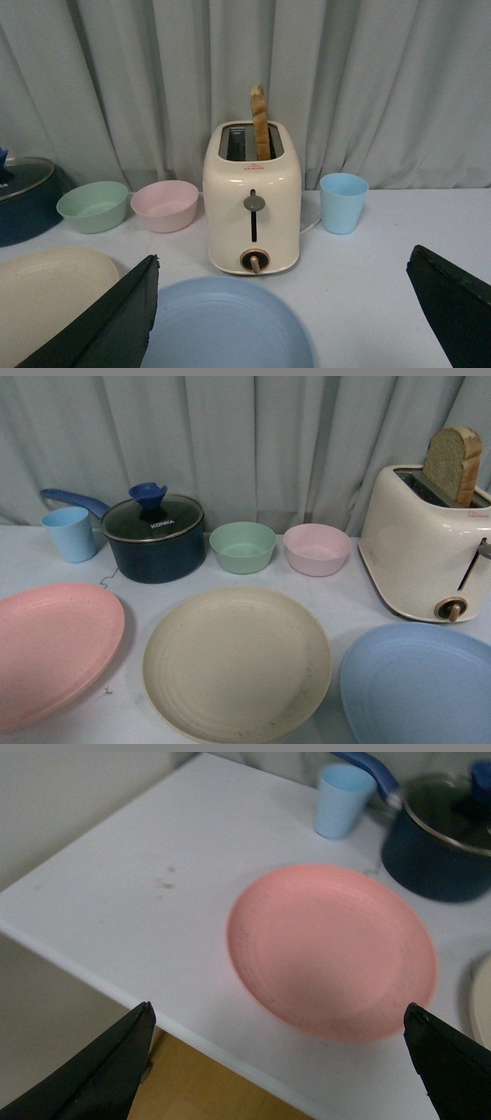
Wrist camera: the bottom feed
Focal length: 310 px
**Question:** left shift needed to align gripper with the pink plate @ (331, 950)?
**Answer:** no

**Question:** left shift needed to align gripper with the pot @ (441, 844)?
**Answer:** no

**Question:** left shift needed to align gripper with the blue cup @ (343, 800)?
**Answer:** no

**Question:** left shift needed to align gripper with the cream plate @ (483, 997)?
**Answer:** no

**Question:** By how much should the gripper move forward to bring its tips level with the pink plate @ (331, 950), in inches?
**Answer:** around 9.2 inches

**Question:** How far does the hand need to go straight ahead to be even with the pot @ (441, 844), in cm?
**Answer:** around 29.1 centimeters

